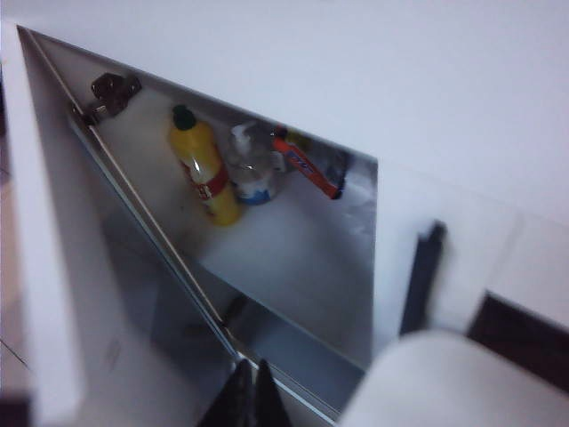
Compute the depth of pixel [532, 403] in camera coordinates. Answer in mm. A rough figure will do.

227 mm or so.

From the camera, how far is pixel [180, 36]? Answer in mm. A rough figure will do.

Estimated at 225 mm.

If I'm looking through this camera, how far away is pixel [430, 371]? Answer in mm. A rough figure will do.

245 mm, roughly.

What's the distance from my viewpoint to pixel [235, 201]? Answer in mm. A rough figure will do.

The depth is 687 mm.

